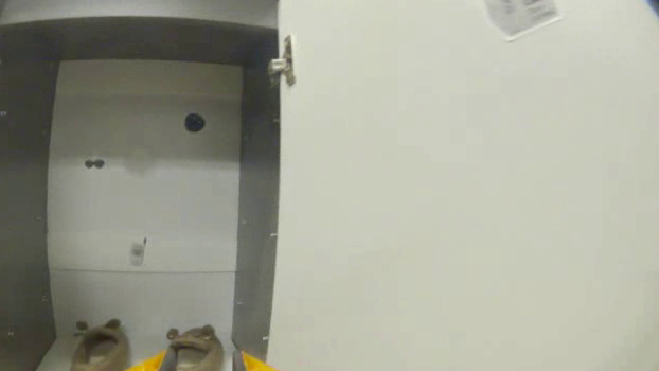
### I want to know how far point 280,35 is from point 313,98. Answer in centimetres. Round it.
Roughly 13 cm in a straight line.

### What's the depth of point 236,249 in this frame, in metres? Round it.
Its depth is about 0.60 m.

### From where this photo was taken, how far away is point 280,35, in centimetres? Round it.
Looks like 38 cm.

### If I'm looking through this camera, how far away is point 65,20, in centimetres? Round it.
Maybe 27 cm.

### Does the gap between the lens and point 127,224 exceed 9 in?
Yes

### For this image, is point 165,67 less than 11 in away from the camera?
No

